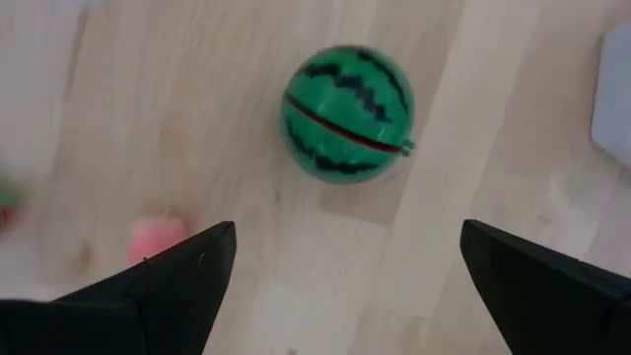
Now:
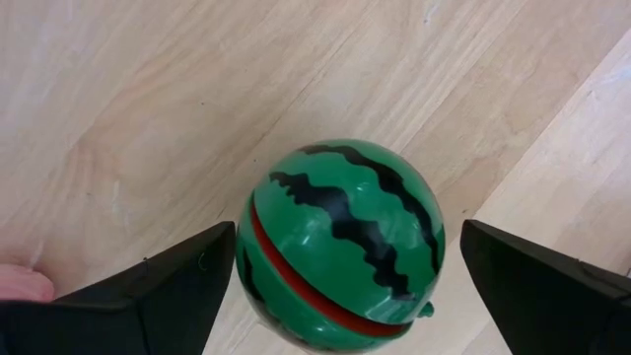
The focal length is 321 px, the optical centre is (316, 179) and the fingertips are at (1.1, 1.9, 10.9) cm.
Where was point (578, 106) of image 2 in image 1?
out of view
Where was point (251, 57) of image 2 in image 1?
[240, 33]
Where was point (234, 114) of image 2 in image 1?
[245, 72]
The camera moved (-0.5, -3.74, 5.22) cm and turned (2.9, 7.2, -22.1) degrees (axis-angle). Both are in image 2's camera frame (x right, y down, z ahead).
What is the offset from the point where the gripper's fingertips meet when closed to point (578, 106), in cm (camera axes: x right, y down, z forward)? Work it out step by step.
Match in image 1: out of view, so can't triangulate
Estimated depth ≈ 14.6 cm
Right of the camera ≈ 12.1 cm
Down from the camera ≈ -3.3 cm
From the fingertips = (right, down, depth) − fingertips = (12.1, -3.3, 14.6) − (1.1, 1.9, 10.9) = (11.0, -5.2, 3.7) cm
Between the fingers? no
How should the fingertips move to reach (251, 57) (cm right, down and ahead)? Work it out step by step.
Match in image 1: (240, 33)
Lens distortion: small
With the camera's turn undone = (240, 33) rotated by (-2.9, -7.2, 22.1) degrees = (258, 23)
Disparity in y = 23 − 57 = -34 px
Pixels from centre = 23 − 179 = -156 px
Depth = (focal length × move down − pixels from centre × move ahead) / disparity = (321 × (-3.74) − (-156) × 5.22) / (-34) = (-1200.54 − (-814.32)) / (-34) = -386.22 / (-34) = 11.4 cm
Right of the camera = (x − centre x) × depth / focal length = (251 − 316) × 11.4 / 321 = -2.3 cm
Down from the camera = (y − centre y) × depth / focal length = (57 − 179) × 11.4 / 321 = -4.3 cm
From the fingertips = (right, down, depth) − fingertips = (-2.3, -4.3, 11.4) − (1.1, 1.9, 10.9) = (-3.4, -6.2, 0.5) cm
Between the fingers? no
